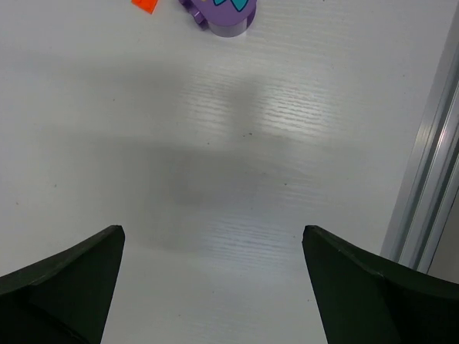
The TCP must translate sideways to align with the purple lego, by 1.1cm right.
